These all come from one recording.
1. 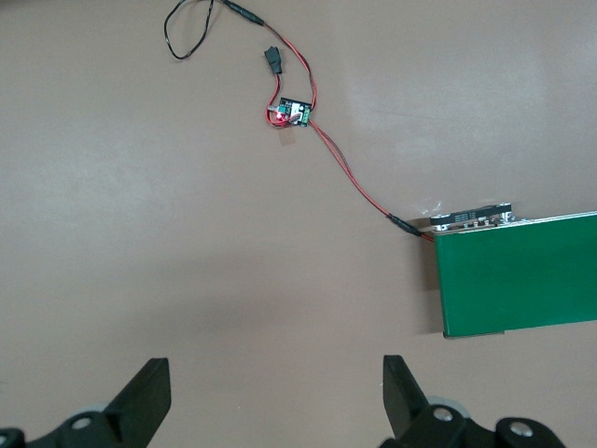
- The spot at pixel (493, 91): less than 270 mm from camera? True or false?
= False.
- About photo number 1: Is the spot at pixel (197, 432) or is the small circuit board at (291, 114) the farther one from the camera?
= spot at pixel (197, 432)
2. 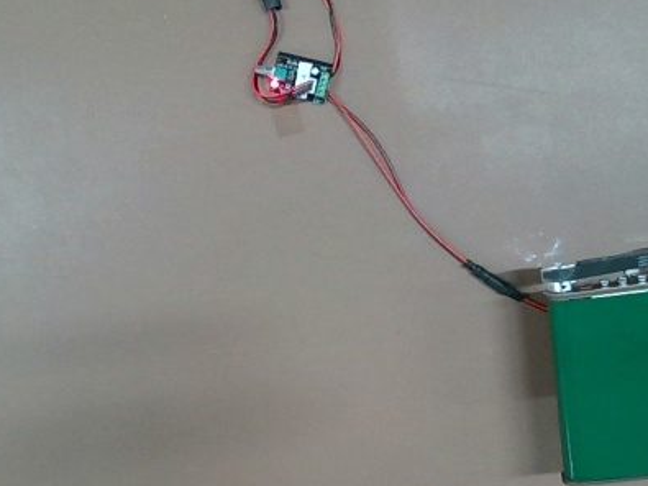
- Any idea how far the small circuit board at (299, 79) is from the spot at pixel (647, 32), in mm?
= 295
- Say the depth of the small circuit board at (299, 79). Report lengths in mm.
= 551
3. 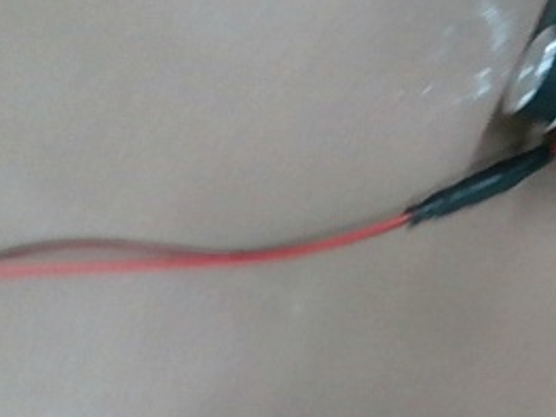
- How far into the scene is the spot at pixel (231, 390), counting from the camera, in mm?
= 332
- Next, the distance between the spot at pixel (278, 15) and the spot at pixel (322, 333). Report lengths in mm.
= 122
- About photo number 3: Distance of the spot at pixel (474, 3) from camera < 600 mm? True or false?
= True.
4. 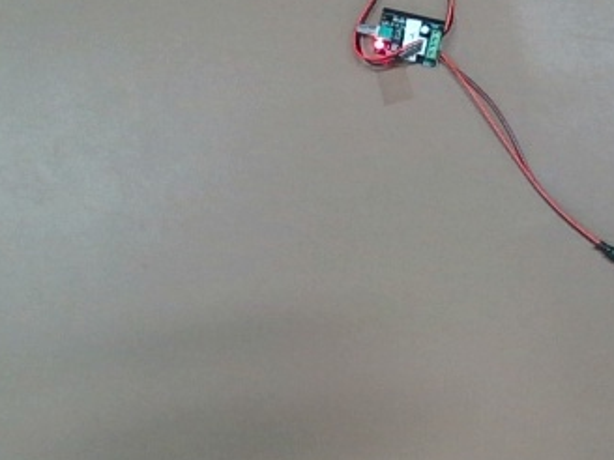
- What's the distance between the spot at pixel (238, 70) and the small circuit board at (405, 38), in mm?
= 135
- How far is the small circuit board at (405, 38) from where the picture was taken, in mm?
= 547
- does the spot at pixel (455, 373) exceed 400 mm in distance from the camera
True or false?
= True.
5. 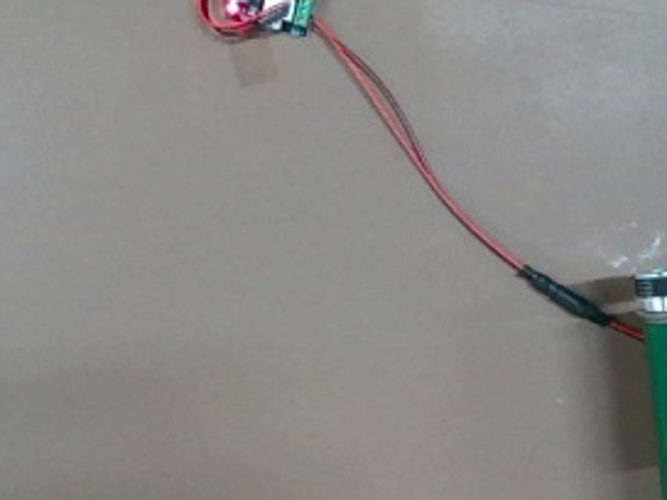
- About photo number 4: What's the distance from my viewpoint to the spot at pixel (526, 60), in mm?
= 538
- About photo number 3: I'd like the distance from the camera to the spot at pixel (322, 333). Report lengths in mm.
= 326
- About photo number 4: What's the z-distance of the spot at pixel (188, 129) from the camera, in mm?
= 602
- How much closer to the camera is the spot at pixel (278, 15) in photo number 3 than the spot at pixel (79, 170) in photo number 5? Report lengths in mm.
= 264
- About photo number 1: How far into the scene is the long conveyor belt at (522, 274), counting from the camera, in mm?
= 496
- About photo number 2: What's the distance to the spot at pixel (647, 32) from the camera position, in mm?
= 549
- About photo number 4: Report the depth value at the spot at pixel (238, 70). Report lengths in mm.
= 589
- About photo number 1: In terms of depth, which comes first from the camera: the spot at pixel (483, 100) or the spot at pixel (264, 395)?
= spot at pixel (483, 100)
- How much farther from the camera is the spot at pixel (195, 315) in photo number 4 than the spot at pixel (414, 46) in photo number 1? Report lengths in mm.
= 80
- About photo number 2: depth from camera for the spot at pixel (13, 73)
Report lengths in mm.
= 569
